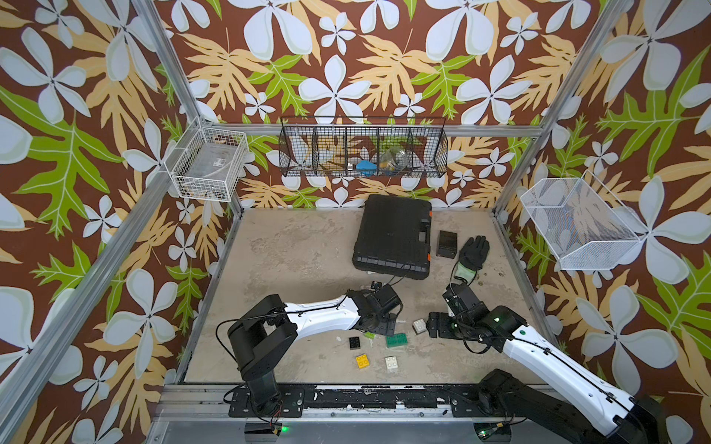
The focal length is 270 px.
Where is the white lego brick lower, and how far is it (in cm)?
(391, 364), 80.4 cm
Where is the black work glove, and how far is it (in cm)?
(472, 255), 105.5 cm
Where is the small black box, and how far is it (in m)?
(447, 247), 1.049 m
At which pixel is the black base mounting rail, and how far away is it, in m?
(286, 403), 0.751 m
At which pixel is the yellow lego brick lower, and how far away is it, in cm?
(362, 360), 81.2 cm
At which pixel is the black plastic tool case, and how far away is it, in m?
(394, 229), 1.085 m
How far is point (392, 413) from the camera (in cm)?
74.6
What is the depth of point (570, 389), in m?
0.451
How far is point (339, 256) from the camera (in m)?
1.068
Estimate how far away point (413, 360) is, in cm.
83.2
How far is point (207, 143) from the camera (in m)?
0.947
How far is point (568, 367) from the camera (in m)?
0.465
